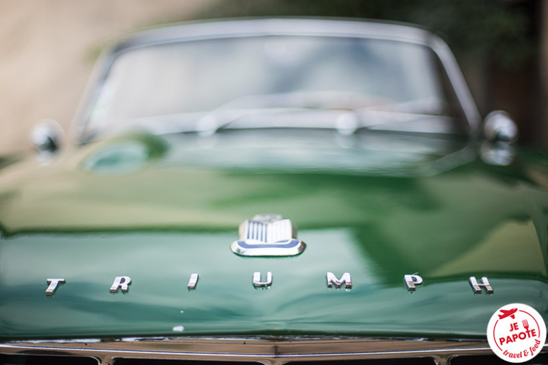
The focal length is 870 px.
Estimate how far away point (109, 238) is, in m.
1.787
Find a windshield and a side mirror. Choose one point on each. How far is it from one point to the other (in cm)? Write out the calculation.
Windshield: at (270, 77), depth ≈ 254.5 cm
Side mirror: at (46, 137), depth ≈ 259.2 cm
Difference in the image plane ≈ 69.0 cm
Depth difference = 259.2 - 254.5 = 4.7 cm
Distance = √(difference in the image plane² + depth difference²) = √(69.0² + 4.7²) = 69.2 cm
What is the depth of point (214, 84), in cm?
254.9
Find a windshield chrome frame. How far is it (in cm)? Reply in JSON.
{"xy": [277, 29], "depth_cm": 266.2}
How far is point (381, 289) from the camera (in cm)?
169.8
